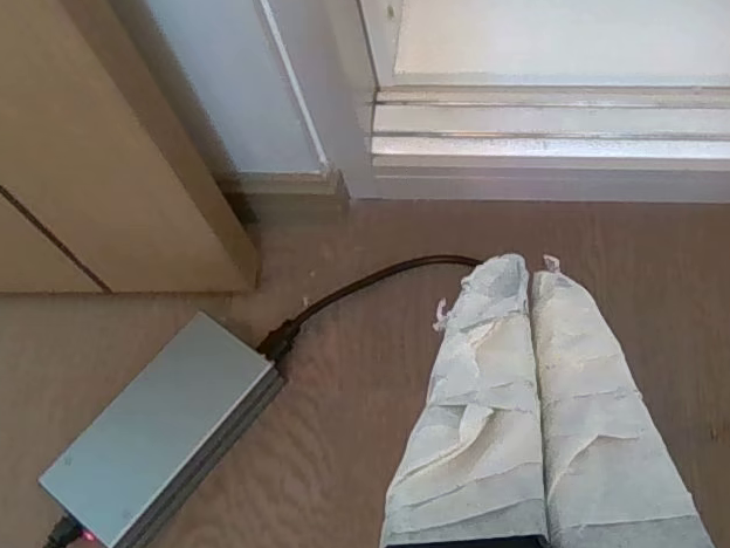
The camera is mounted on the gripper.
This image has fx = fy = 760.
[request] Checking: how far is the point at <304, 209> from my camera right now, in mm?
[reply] 850 mm
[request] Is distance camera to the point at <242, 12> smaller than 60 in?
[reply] Yes
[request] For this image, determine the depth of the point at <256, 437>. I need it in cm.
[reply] 76.4 cm
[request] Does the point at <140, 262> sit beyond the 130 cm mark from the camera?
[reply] No
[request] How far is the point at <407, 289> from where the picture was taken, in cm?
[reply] 81.4 cm
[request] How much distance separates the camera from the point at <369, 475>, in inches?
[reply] 28.6 in
